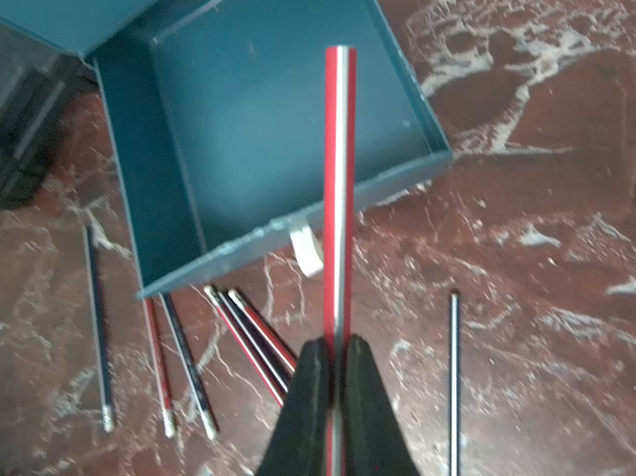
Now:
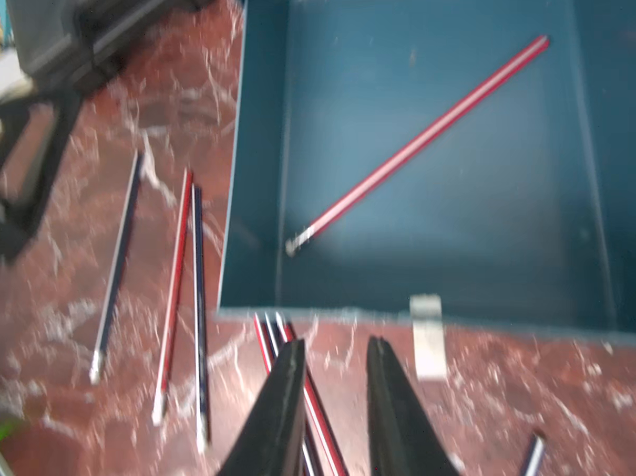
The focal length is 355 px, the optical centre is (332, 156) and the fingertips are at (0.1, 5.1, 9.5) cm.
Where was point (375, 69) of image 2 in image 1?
[235, 69]
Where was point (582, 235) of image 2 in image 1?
[404, 124]
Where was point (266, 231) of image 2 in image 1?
[180, 228]
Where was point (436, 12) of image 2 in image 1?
[259, 6]
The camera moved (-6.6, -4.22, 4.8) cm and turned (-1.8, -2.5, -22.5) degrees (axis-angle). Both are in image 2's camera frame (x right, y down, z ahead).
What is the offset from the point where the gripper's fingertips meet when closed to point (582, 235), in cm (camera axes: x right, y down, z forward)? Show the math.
Match in image 1: (404, 124)
Lens distortion: small
Without the rotation = (404, 124) rotated by (1.8, 2.5, 22.5) degrees = (429, 146)
Parallax in x = 429 - 582 = -153 px
Pixels from centre = 429 - 332 = 97 px
Depth = (focal length * move right - pixels from centre * move ahead) / parallax = (355 * (-6.6) - 97 * 4.8) / (-153) = (-2343 - 465.6) / (-153) = -2808.6 / (-153) = 18.4 cm
Right of the camera ≈ 13.0 cm
Down from the camera ≈ 3.8 cm
Offset = (right, down, depth) - fingertips = (13.0, 3.8, 18.4) - (0.1, 5.1, 9.5) = (12.9, -1.3, 8.9) cm
Would the fingertips close on that exact spot? no
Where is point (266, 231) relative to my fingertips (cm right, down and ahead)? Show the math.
Match in image 1: (180, 228)
Lens distortion: small
Without the rotation = (180, 228) rotated by (1.8, 2.5, 22.5) degrees = (185, 156)
Parallax in x = 185 - 266 = -81 px
Pixels from centre = 185 - 332 = -147 px
Depth = (focal length * move right - pixels from centre * move ahead) / parallax = (355 * (-6.6) - (-147) * 4.8) / (-81) = (-2343 - (-705.6)) / (-81) = -1637.4 / (-81) = 20.2 cm
Right of the camera ≈ -3.7 cm
Down from the camera ≈ 4.0 cm
Offset = (right, down, depth) - fingertips = (-3.7, 4.0, 20.2) - (0.1, 5.1, 9.5) = (-3.8, -1.1, 10.7) cm
Would the fingertips close on that exact spot? no
